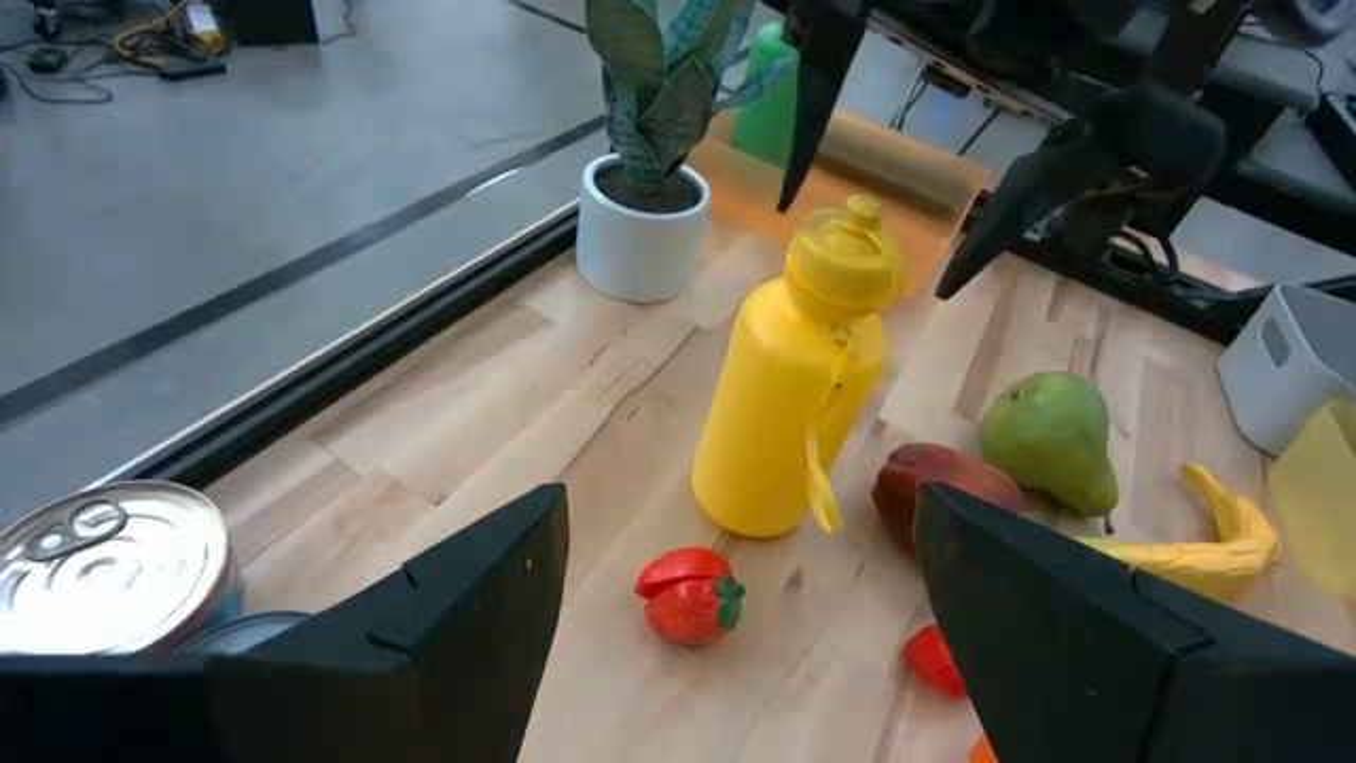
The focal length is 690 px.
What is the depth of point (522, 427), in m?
0.414
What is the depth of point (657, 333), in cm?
49.7
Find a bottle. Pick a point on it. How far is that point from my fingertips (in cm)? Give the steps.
Where the fingertips would meet: at (747, 507), depth: about 11.0 cm
Bottle: at (742, 509), depth: about 36.9 cm
Ahead = object depth - fingertip depth = 36.9 - 11.0 = 25.9 cm
Right of the fingertips: about 2.1 cm
Down from the fingertips: about 4.6 cm
Straight-line distance = sqrt(ahead^2 + right^2 + down^2) = sqrt(25.9^2 + 2.1^2 + 4.6^2) = 26.4 cm
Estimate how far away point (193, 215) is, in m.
1.819
